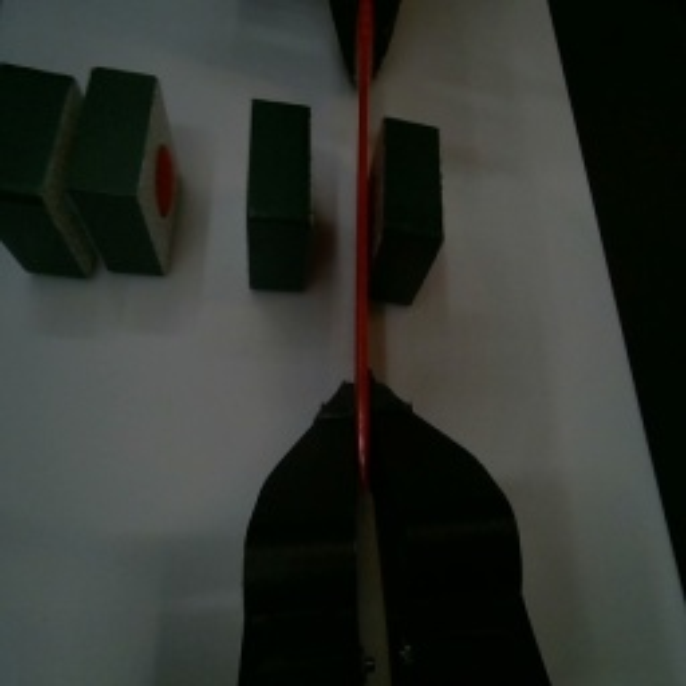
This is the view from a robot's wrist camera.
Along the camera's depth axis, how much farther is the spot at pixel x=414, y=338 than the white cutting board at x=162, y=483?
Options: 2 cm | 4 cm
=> 2 cm
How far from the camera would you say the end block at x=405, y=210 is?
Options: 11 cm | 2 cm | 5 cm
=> 11 cm
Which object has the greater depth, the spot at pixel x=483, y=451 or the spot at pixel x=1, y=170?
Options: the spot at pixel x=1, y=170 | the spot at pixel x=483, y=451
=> the spot at pixel x=483, y=451
